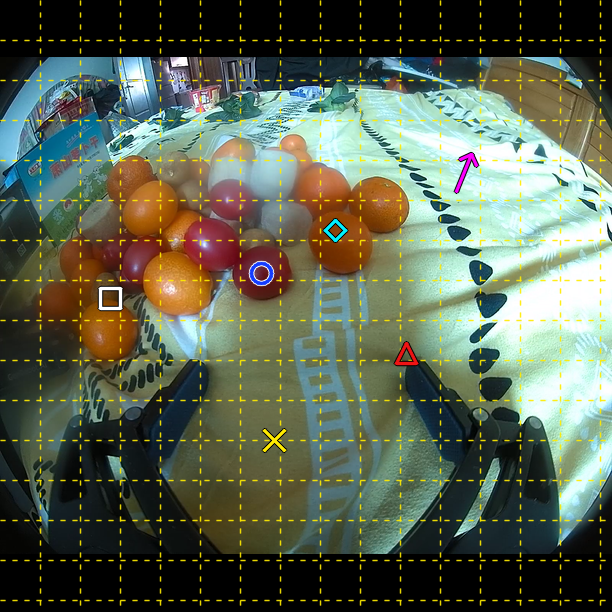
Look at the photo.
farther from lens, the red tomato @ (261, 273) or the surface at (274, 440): red tomato @ (261, 273)
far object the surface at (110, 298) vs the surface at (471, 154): surface at (471, 154)
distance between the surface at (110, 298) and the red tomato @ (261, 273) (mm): 105
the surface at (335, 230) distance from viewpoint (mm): 112
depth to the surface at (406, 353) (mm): 96
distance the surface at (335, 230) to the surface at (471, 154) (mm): 350
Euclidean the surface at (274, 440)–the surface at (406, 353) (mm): 67
